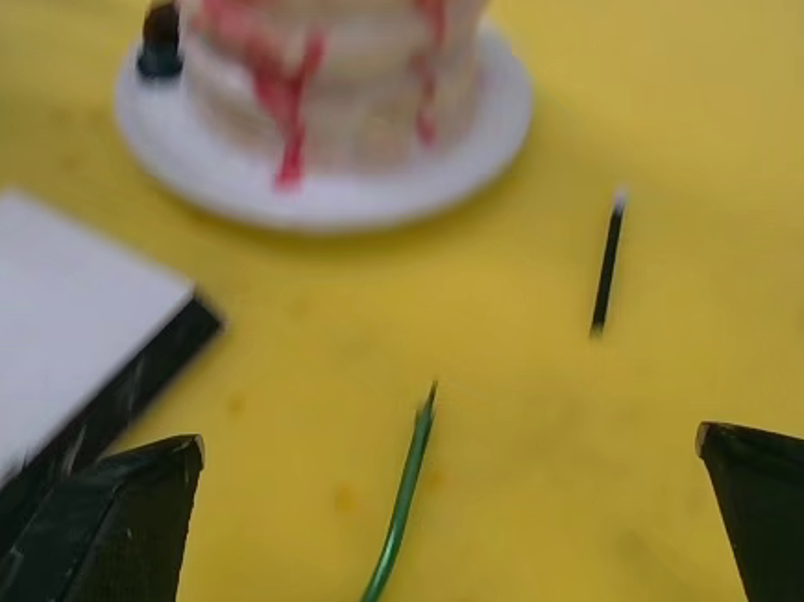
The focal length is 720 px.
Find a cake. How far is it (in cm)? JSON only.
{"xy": [329, 47], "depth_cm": 15.9}
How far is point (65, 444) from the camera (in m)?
0.15
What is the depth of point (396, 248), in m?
0.19
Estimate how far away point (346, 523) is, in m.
0.15
